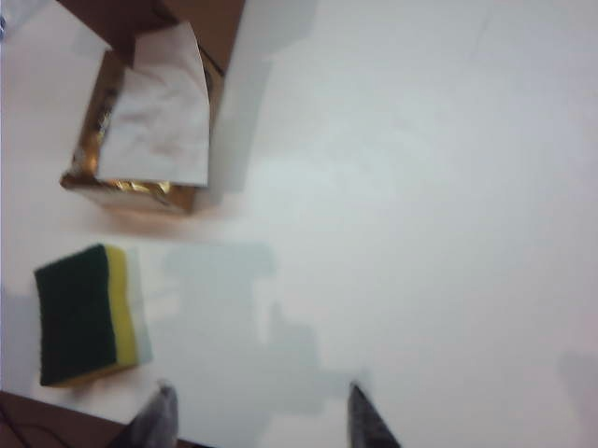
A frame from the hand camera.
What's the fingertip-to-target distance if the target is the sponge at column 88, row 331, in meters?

0.298 m

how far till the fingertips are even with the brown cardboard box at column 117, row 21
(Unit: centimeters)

32.1 cm

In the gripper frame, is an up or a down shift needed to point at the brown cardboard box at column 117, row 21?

up

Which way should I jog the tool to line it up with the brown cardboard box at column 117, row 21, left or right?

left

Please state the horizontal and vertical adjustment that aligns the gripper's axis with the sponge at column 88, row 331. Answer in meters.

0.167 m left, then 0.170 m down

